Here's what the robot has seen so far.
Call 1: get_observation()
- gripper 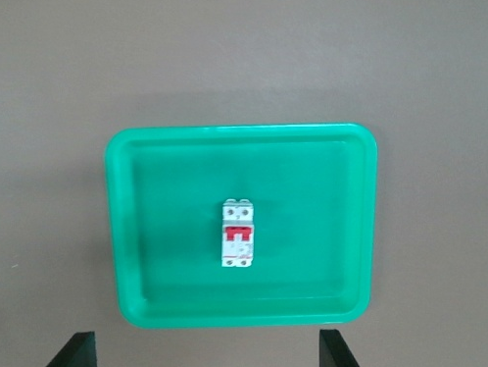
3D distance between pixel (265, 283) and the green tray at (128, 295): 7.3 inches.
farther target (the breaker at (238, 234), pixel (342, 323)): Pixel (342, 323).
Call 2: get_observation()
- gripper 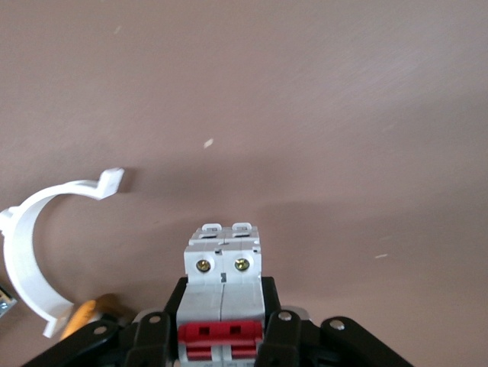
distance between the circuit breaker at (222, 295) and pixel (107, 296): 6.5 inches.
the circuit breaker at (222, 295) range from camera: 5.2 inches.
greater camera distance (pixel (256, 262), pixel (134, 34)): Pixel (134, 34).
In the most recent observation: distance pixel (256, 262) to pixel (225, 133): 4.3 inches.
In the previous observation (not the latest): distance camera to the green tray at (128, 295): 19.5 inches.
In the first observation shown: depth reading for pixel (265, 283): 20.4 inches.
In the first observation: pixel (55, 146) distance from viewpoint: 18.8 inches.
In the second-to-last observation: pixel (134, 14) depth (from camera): 17.9 inches.
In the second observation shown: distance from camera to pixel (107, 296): 9.8 inches.
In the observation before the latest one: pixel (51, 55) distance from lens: 18.1 inches.
